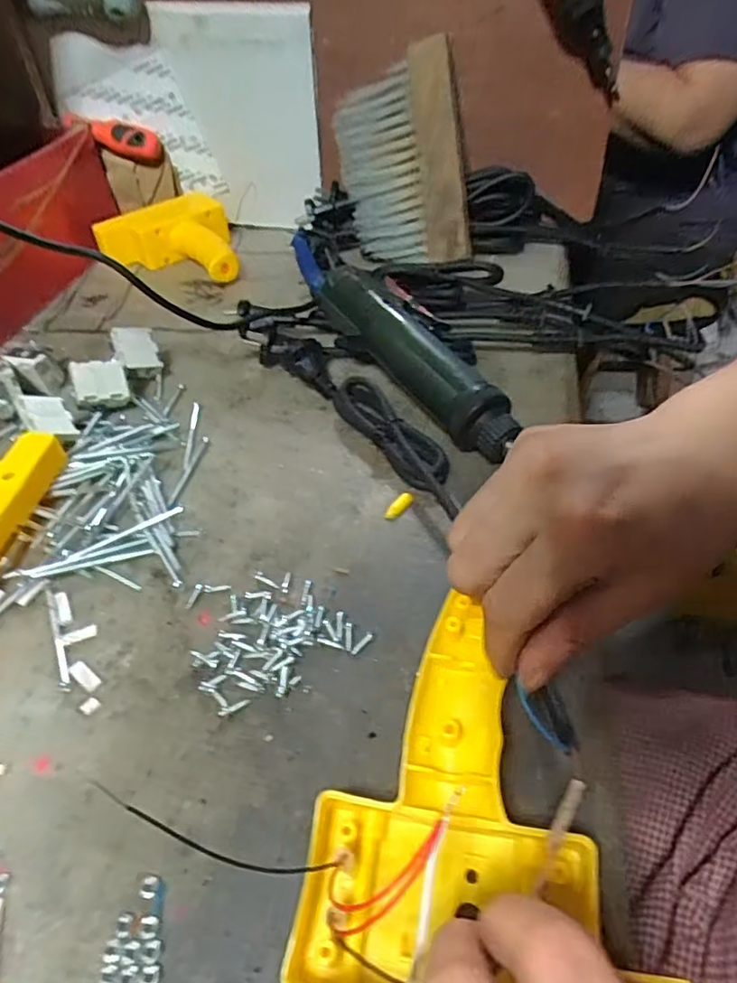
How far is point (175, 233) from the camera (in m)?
0.598
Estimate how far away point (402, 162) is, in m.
0.558
